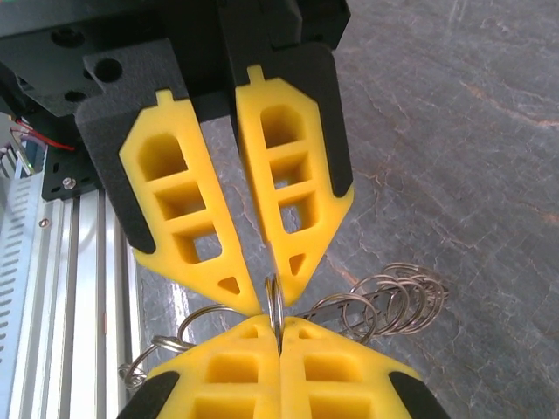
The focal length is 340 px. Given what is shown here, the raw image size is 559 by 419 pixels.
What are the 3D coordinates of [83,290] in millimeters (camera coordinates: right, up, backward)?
(-187, -78, -317)

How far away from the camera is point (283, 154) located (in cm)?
9.1

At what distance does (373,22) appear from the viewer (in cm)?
47.3

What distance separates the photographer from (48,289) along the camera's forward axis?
1.056ft

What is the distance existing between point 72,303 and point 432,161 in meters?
0.367

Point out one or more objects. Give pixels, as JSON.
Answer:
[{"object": "keyring", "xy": [393, 301]}, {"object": "small steel split ring", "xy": [275, 301]}]

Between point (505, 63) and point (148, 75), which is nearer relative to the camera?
point (148, 75)

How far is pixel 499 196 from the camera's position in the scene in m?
0.303

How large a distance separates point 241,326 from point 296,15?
7.9 centimetres

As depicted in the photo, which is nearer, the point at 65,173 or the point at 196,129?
the point at 196,129

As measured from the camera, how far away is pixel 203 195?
0.089 m

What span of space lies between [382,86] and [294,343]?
38.6 cm

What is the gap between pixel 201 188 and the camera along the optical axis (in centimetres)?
8.9

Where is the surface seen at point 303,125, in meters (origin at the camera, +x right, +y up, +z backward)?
(0.006, 0.022, -0.092)

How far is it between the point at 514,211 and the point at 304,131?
28.1 cm

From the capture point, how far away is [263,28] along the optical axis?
8.5 cm

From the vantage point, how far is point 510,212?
294mm
